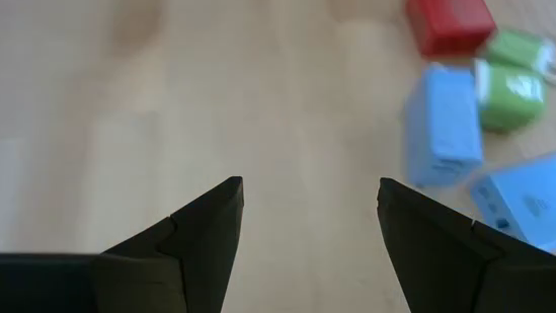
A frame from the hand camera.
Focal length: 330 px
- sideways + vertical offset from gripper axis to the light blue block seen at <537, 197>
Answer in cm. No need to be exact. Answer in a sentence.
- The alignment correction needed for the light blue block seen at <537, 197> in the tool frame is 12 centimeters right and 3 centimeters down.
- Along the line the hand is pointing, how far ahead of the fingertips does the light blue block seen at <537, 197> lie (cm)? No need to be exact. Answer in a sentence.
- Only counting the approach direction, the light blue block seen at <537, 197> is forward of the fingertip plane by 5 centimeters.
